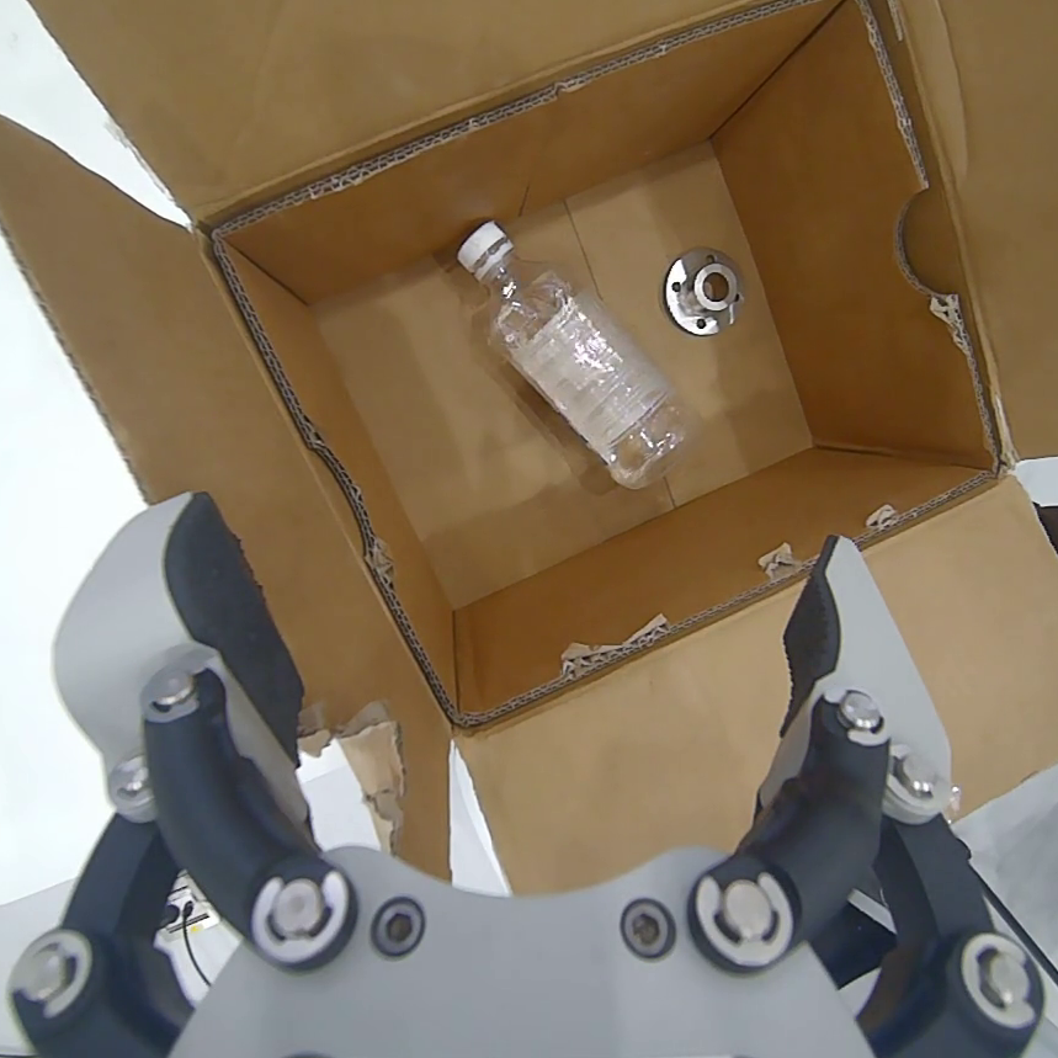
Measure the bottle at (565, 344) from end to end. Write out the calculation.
Physical span ≈ 18.8 cm
Opposite edges: (468, 236), (673, 463)
Span in pixels = sqrt((673 - 468)^2 + (463 - 236)^2) = 306 px
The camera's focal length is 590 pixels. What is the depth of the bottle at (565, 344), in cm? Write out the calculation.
Distance from the camera = focal length * physical span / span in pixels = 590 * 18.8 / 306 = 36.2 cm
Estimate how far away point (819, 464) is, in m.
0.385
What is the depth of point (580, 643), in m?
0.289
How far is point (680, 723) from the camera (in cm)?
26.0
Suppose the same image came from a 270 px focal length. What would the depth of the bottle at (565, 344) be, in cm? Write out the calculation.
Distance from the camera = focal length * physical span / span in pixels = 270 * 18.8 / 306 = 16.6 cm
